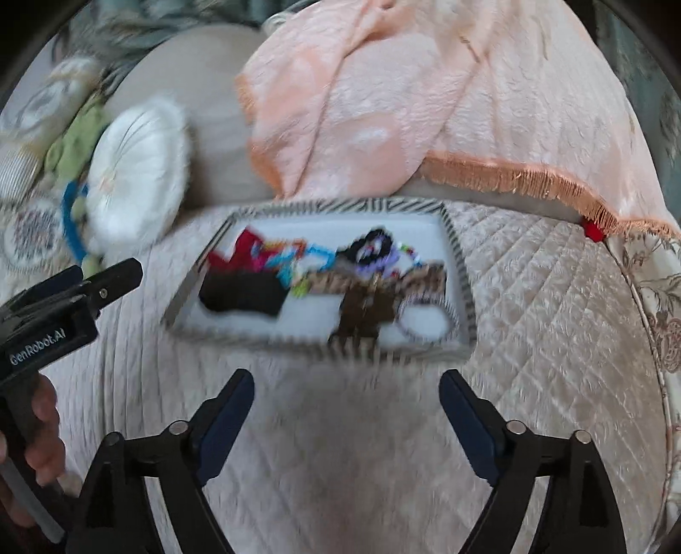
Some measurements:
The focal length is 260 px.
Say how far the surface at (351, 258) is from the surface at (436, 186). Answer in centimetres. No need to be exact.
The distance is about 23 cm.
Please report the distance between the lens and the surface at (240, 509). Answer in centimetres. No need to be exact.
15 cm.
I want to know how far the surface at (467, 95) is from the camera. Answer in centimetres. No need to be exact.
Somewhere near 26 cm.
